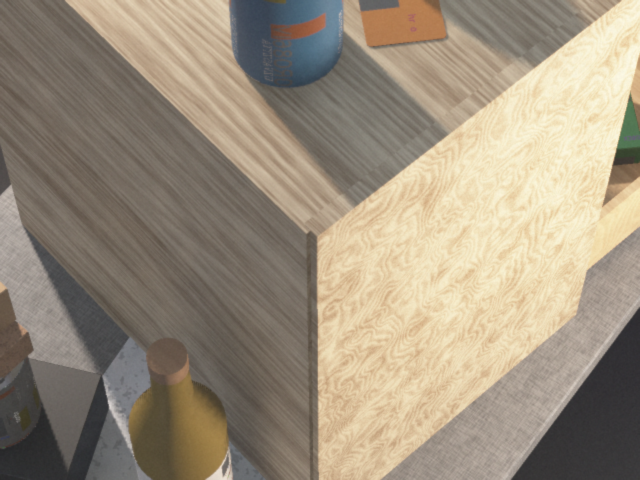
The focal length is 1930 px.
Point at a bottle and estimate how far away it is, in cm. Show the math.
Location: (178, 422)
Opposite edges: (129, 416), (223, 406)
Span in the image = √((223 − 129)² + (416 − 406)²) = 95 px
Actual span ≈ 7.3 cm
Distance = focal length × actual span / span in the image = 1930 × 7.3 / 95 = 148.3 cm
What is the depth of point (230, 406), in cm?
161.0
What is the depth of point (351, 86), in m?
1.270
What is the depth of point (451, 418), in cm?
169.5
